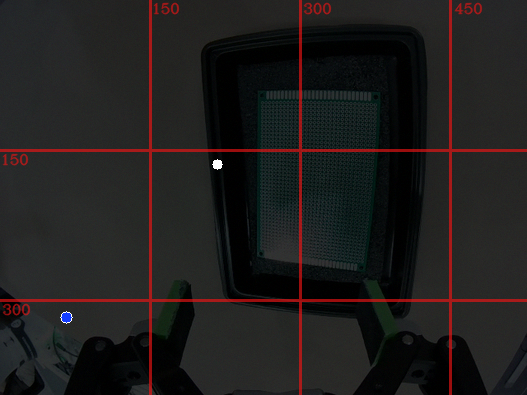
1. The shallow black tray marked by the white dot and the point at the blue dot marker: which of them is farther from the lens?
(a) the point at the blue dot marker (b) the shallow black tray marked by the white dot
a
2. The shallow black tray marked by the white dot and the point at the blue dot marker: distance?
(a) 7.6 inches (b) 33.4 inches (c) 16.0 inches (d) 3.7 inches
c
